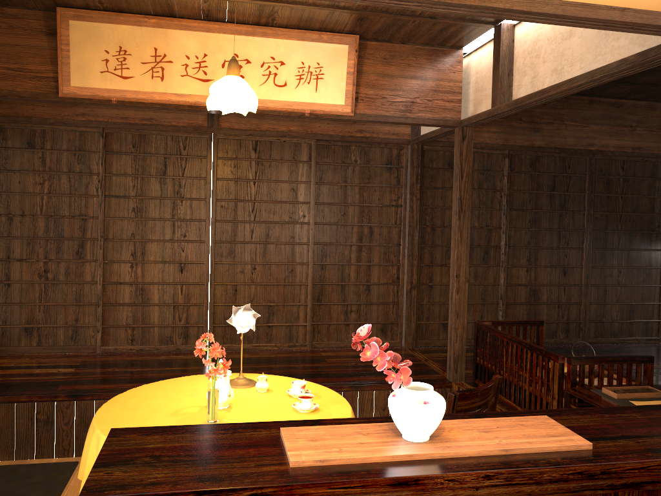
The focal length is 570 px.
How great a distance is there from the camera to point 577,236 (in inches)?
236

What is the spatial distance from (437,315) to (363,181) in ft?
5.09

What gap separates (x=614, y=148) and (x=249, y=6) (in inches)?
168

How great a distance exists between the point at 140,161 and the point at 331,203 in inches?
70.3

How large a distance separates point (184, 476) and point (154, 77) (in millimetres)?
3034

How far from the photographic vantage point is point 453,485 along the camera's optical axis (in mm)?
1672

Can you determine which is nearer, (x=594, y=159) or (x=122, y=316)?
(x=122, y=316)

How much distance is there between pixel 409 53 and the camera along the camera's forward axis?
14.3ft

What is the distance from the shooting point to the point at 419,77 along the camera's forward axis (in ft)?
14.4

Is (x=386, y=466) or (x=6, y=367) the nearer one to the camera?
(x=386, y=466)

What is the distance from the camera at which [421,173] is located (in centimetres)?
567

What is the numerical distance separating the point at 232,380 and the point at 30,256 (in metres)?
2.64

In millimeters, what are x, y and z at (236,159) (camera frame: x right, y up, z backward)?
(-864, 664, -5263)

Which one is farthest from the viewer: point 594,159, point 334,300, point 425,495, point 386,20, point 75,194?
point 594,159

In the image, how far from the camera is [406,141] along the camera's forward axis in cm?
557

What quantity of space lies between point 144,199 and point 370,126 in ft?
7.22

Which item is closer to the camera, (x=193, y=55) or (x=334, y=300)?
(x=193, y=55)

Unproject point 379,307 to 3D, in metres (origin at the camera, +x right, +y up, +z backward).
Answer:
(0.49, -0.75, -5.64)

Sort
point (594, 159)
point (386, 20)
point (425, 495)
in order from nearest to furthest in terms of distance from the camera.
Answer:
1. point (425, 495)
2. point (386, 20)
3. point (594, 159)

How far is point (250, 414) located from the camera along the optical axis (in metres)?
2.90

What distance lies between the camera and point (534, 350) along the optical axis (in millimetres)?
3568

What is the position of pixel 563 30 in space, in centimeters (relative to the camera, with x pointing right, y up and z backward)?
(135, 117, -332)

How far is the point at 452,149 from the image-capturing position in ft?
18.8
